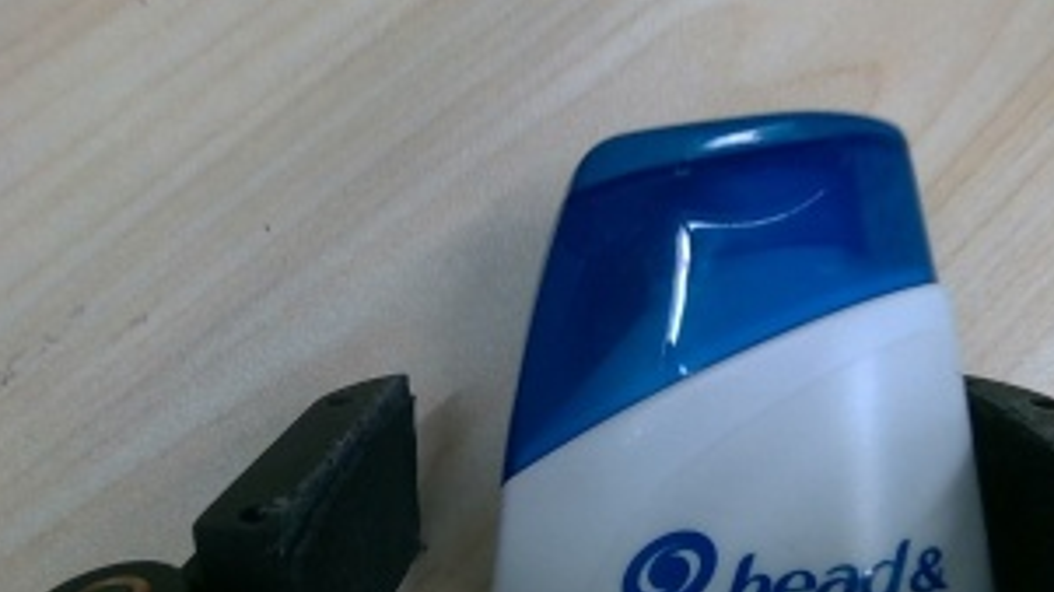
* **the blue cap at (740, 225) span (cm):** 4.6
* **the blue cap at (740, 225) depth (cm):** 8.0
